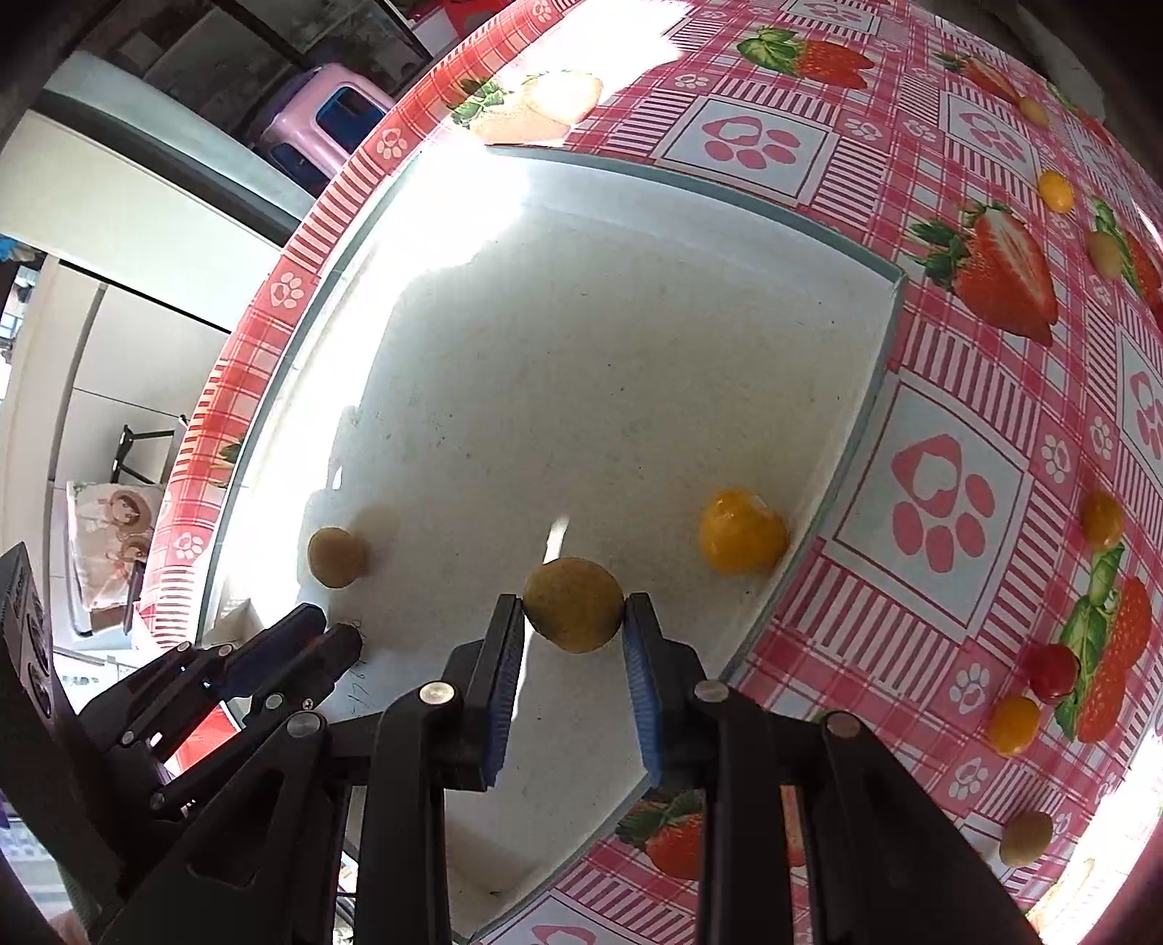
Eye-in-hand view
Consider the shallow white tray at pixel column 535, row 346. Is the bright yellow fruit at pixel column 741, row 533 to its right or its left in the image?
1. right
2. left
1
In terms of distance from the camera, is the shallow white tray at pixel column 535, row 346 closer or farther than the yellow-green round fruit at pixel column 571, row 598?
1. farther
2. closer
1
Is the yellow-green round fruit at pixel column 571, row 598 less wide than 4 centimeters?
1. Yes
2. No
1
To move the yellow-green round fruit at pixel column 571, row 598 onto the spot where the bright yellow fruit at pixel column 741, row 533 is, which way and how far in camera left/right, up/down and forward/back?
1. 4.5 centimeters right; 1.6 centimeters up; 0.3 centimeters forward
2. 4.5 centimeters left; 1.6 centimeters up; 0.3 centimeters forward
1
For the bright yellow fruit at pixel column 741, row 533 to reach the shallow white tray at pixel column 535, row 346, which vertical direction in the image does it need to move?
1. down
2. up
2
